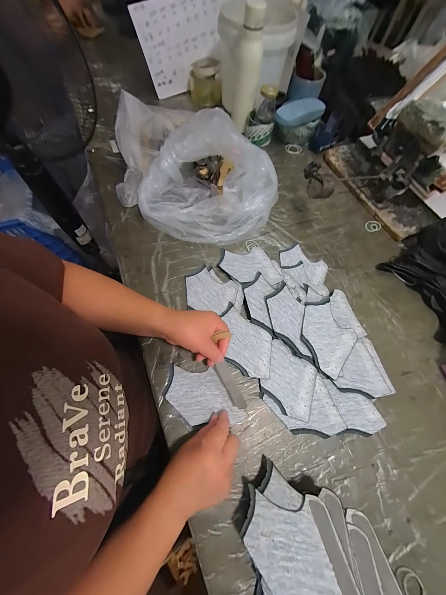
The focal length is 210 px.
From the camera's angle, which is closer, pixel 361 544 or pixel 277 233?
pixel 361 544

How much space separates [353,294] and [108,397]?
1.582ft

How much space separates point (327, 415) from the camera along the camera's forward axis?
0.345 metres

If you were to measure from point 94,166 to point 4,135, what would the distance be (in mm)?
170

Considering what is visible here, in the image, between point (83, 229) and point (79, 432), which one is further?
point (83, 229)

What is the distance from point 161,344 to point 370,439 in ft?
1.257

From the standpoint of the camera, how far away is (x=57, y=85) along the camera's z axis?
63.4cm

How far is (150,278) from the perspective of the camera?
43.5 cm

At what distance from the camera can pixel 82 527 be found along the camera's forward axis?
0.185m

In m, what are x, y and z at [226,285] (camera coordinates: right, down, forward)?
(0.008, -0.026, 0.433)

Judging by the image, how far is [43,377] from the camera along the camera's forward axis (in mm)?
193

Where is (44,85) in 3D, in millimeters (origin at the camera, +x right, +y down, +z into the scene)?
(-558, -663, 647)

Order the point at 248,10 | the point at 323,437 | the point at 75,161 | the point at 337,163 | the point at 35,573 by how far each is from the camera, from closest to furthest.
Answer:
the point at 35,573
the point at 323,437
the point at 248,10
the point at 337,163
the point at 75,161

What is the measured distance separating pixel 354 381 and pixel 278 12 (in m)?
0.963

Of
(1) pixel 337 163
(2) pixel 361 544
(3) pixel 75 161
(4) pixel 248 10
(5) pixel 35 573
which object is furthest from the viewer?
(3) pixel 75 161

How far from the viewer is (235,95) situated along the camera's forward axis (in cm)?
60.8

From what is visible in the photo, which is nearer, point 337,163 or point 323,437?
point 323,437

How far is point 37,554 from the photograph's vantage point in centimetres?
15.7

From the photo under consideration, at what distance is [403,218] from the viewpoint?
522mm

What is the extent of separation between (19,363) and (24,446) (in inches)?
2.68

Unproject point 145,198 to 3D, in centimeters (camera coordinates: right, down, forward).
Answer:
(-18.3, -23.2, 48.5)

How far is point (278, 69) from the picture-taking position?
0.593 m

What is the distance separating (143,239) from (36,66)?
65.4 centimetres
